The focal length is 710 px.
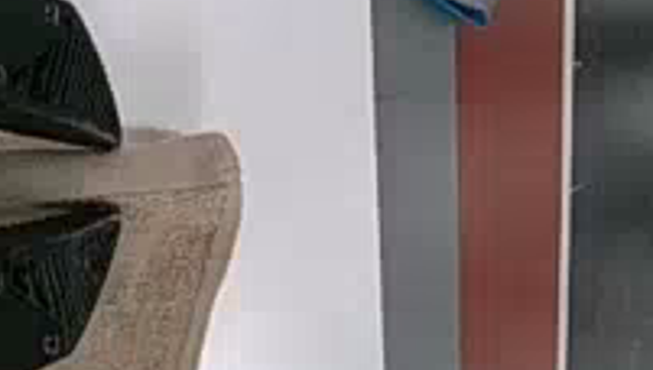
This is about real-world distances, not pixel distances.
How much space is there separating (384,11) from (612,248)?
7.329 ft

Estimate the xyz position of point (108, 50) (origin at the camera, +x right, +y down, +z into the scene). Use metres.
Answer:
(-0.087, -0.054, 0.287)

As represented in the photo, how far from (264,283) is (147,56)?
0.128m

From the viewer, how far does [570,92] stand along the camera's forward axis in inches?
109.91

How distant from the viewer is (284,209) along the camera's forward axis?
14.29 inches

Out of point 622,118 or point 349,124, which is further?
point 622,118

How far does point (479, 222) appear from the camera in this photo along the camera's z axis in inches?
88.91

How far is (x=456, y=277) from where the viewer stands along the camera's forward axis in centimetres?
216.1

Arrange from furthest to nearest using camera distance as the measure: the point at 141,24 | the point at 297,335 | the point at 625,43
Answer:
1. the point at 625,43
2. the point at 297,335
3. the point at 141,24

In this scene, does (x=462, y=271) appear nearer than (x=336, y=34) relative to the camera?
No

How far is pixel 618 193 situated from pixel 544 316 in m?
0.991

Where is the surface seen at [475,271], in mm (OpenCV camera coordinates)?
(488, 280, 2277)

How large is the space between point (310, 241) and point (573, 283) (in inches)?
114.75

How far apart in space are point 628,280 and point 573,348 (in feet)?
2.687

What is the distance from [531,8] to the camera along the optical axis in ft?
7.990

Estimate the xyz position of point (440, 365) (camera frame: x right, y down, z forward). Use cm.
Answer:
(34.9, 55.0, 213.7)

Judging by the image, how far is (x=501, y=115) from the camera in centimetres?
233.2

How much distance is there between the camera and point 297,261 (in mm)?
373

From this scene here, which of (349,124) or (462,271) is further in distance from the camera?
(462,271)

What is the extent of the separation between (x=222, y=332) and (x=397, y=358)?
5.493 ft

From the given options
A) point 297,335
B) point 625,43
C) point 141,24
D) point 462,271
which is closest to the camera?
point 141,24

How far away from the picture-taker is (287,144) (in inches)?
14.16

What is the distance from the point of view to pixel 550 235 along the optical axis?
2.771 metres
